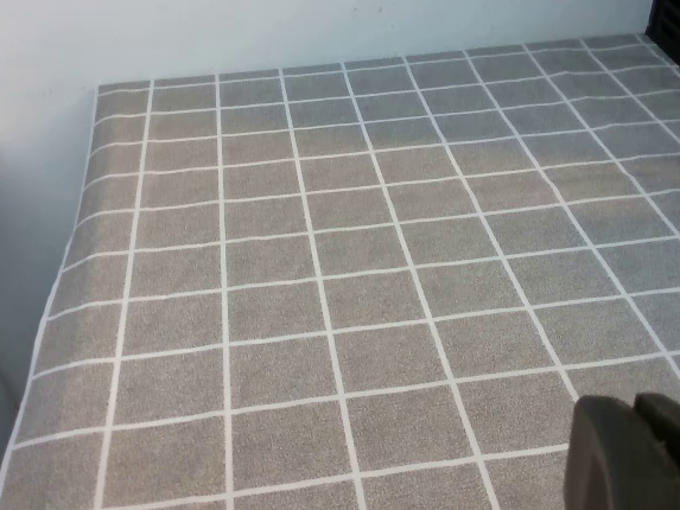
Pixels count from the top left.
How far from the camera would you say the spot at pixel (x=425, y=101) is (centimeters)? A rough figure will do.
53
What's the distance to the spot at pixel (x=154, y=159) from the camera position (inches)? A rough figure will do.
19
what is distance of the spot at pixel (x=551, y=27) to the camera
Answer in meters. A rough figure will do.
0.60
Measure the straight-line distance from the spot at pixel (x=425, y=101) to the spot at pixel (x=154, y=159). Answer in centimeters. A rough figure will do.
20
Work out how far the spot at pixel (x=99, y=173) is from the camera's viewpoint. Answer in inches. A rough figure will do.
19
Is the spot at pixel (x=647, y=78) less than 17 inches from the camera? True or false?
False
